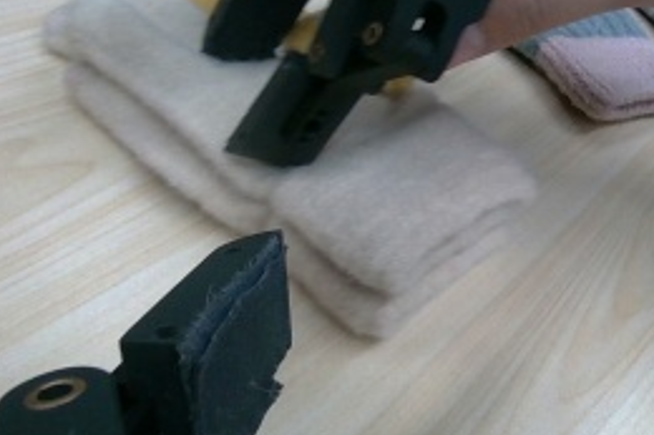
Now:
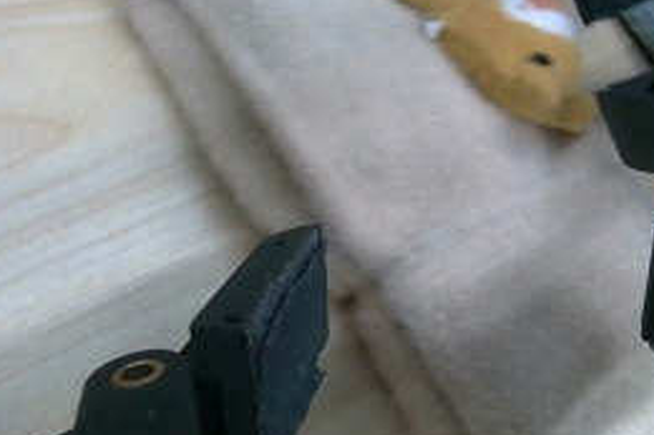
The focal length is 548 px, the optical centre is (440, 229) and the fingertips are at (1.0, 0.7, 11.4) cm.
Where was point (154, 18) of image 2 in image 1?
[94, 92]
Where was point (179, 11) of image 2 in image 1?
[108, 80]
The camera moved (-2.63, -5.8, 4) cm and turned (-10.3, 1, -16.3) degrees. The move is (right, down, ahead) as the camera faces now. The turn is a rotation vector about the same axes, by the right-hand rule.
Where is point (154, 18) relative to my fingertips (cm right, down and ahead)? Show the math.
In image 1: (94, 92)
Lens distortion: small
Without the rotation = (94, 92) rotated by (10.3, -1, 16.3) degrees = (124, -125)
Parallax in y = -125 - 18 = -143 px
Pixels from centre = -125 - 229 = -354 px
Depth = (focal length × move down - pixels from centre × move ahead) / parallax = (548 × (-5.8) - (-354) × 4) / (-143) = (-3178.4 - (-1416)) / (-143) = -1762.4 / (-143) = 12.3 cm
Right of the camera = (x - centre x) × depth / focal length = (154 - 440) × 12.3 / 548 = -6.4 cm
Down from the camera = (y - centre y) × depth / focal length = (18 - 229) × 12.3 / 548 = -4.7 cm
Offset = (right, down, depth) - fingertips = (-6.4, -4.7, 12.3) - (1.0, 0.7, 11.4) = (-7.4, -5.4, 0.9) cm
Would closing now pinch that exact spot? no
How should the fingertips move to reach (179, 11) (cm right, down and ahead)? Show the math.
In image 1: (108, 80)
Lens distortion: small
Without the rotation = (108, 80) rotated by (10.3, -1, 16.3) degrees = (141, -134)
Parallax in y = -134 - 11 = -145 px
Pixels from centre = -134 - 229 = -363 px
Depth = (focal length × move down - pixels from centre × move ahead) / parallax = (548 × (-5.8) - (-363) × 4) / (-145) = (-3178.4 - (-1452)) / (-145) = -1726.4 / (-145) = 11.9 cm
Right of the camera = (x - centre x) × depth / focal length = (179 - 440) × 11.9 / 548 = -5.7 cm
Down from the camera = (y - centre y) × depth / focal length = (11 - 229) × 11.9 / 548 = -4.7 cm
Offset = (right, down, depth) - fingertips = (-5.7, -4.7, 11.9) - (1.0, 0.7, 11.4) = (-6.7, -5.4, 0.5) cm
Would closing now pinch that exact spot? no
